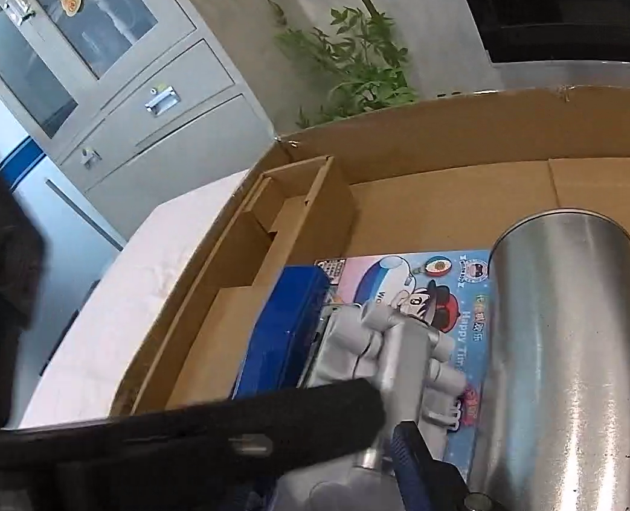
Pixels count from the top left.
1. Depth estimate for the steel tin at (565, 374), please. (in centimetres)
10.2cm
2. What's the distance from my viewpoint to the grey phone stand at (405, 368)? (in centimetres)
14.5cm
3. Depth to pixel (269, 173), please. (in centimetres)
36.6cm
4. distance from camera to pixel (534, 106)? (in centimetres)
27.1cm
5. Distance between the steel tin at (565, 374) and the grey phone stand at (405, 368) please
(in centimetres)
6.6cm
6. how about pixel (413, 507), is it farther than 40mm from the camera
Yep
